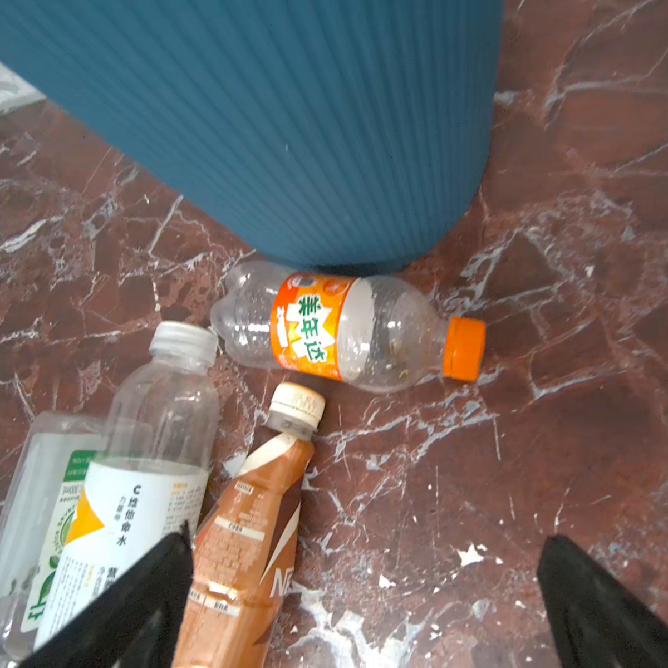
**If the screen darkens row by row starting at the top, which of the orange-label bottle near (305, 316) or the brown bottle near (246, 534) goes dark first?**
The orange-label bottle

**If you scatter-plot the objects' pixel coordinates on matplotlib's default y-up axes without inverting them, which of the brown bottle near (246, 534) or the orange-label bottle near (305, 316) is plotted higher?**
The brown bottle

